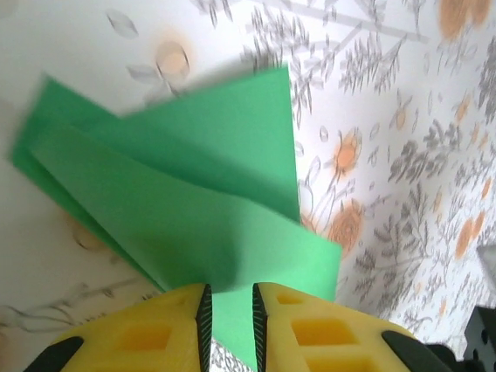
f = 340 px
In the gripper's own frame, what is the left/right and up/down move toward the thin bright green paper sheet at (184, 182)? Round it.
Move 1 centimeter to the left and 4 centimeters up to align with the thin bright green paper sheet at (184, 182).
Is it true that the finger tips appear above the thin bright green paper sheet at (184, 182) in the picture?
No.
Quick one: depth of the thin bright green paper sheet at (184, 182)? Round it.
The camera is 7 centimeters from the thin bright green paper sheet at (184, 182).
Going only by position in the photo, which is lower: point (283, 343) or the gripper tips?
Point (283, 343) is lower in the photo.
